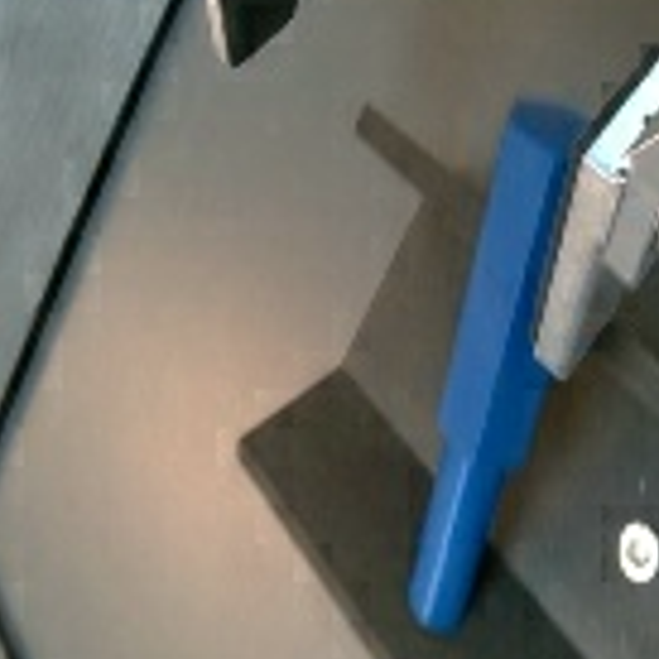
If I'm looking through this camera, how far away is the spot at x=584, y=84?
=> Roughly 21.3 centimeters.
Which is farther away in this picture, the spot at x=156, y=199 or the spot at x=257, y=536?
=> Probably the spot at x=156, y=199.
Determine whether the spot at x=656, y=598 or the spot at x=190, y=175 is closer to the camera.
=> It's the spot at x=656, y=598.
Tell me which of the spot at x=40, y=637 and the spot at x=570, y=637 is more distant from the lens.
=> The spot at x=40, y=637 lies farther out.
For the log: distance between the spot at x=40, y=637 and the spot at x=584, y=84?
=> Best guess: 27.5 centimeters.
